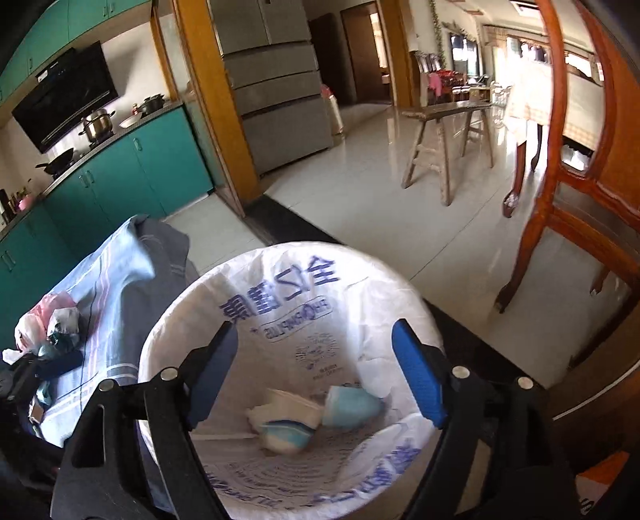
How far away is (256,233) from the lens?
1.221 metres

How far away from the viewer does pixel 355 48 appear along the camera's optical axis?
10.744ft

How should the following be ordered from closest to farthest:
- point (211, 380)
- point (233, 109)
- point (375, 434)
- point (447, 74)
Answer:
point (211, 380) < point (375, 434) < point (233, 109) < point (447, 74)

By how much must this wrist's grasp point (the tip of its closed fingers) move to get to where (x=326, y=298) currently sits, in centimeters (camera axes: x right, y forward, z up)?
(1.1, 17.6, -1.3)

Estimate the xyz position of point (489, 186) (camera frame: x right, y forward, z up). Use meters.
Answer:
(1.031, 1.166, 0.435)

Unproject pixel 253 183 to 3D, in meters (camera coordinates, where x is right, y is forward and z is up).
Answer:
(-0.397, 1.457, 0.474)

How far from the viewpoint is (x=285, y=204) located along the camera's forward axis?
1.385 metres

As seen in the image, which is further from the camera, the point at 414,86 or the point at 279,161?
the point at 414,86

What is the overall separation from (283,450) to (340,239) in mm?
885

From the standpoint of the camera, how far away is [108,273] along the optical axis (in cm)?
30.9

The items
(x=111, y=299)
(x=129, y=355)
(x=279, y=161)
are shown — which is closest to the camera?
(x=129, y=355)

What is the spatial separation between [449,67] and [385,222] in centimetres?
454.9

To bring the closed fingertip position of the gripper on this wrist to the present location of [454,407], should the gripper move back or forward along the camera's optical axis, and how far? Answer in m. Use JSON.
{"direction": "back", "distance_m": 0.075}

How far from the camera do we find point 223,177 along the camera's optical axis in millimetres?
1417

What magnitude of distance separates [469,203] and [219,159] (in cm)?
129.4

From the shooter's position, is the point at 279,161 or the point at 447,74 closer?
the point at 279,161

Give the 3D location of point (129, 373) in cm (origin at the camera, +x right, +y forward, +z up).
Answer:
(-19.2, 17.7, -11.7)

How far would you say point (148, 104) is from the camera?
3.985 feet

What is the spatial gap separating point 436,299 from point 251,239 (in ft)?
2.903

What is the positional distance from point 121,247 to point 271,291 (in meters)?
0.292

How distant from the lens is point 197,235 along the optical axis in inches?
53.03

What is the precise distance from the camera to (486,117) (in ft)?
3.726

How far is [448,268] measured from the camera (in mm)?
812

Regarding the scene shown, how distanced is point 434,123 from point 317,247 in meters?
2.896

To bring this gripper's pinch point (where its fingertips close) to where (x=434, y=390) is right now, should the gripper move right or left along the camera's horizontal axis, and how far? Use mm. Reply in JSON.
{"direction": "right", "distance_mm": 37}

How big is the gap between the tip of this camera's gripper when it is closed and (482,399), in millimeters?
90

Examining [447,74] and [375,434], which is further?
[447,74]
